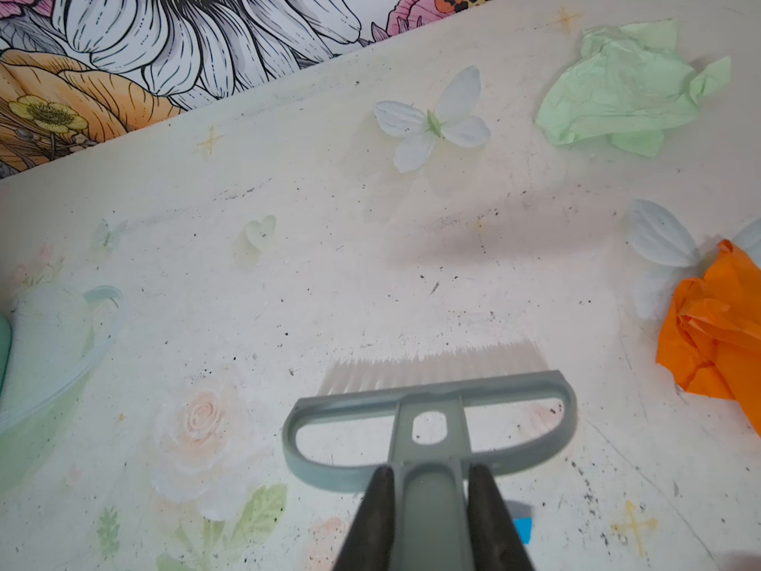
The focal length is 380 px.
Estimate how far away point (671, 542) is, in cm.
22.0
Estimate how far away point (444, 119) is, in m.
0.347
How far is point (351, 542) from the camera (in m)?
0.066
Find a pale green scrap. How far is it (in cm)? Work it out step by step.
Location: (631, 92)
Endpoints: (581, 58), (677, 126)
Size in the image = sqrt((677 - 581)**2 + (126 - 58)**2) = 118 px
Real size ~ 8.6 cm
Depth = focal length * real size / size in the image = 380 * 8.6 / 118 = 27.7 cm
